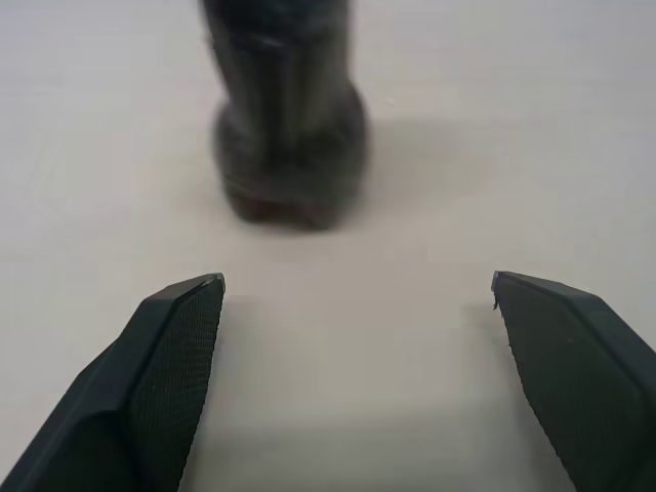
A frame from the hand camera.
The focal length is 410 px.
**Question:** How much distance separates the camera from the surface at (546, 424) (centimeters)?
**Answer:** 7.8

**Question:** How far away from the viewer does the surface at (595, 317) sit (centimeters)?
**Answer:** 6.8

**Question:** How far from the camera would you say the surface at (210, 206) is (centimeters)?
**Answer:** 13.0

